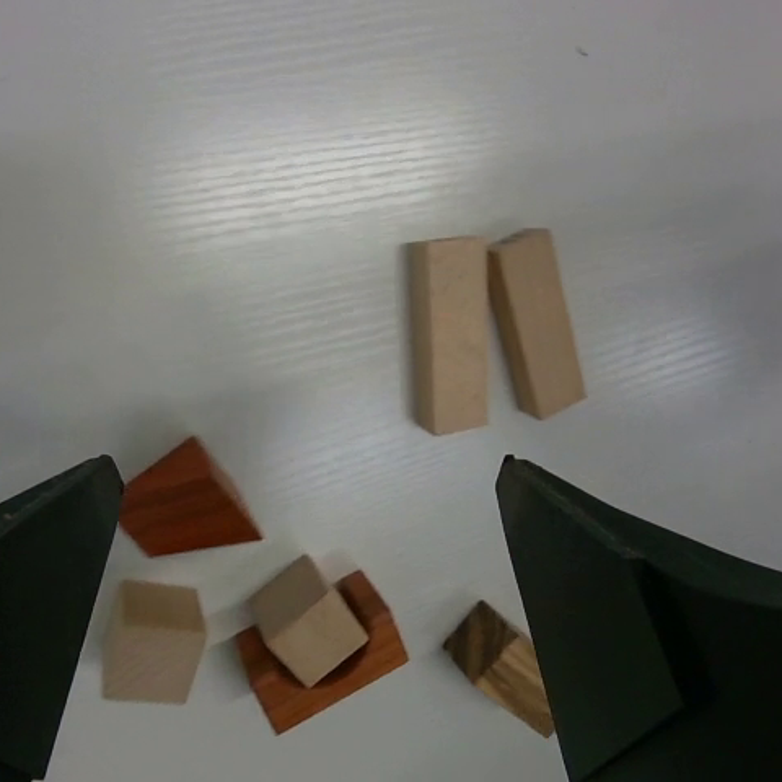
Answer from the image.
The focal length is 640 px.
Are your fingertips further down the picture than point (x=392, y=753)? no
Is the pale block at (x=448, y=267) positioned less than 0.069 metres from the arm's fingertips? no
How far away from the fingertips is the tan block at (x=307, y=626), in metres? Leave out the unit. 0.109
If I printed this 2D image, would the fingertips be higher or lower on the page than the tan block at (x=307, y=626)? higher
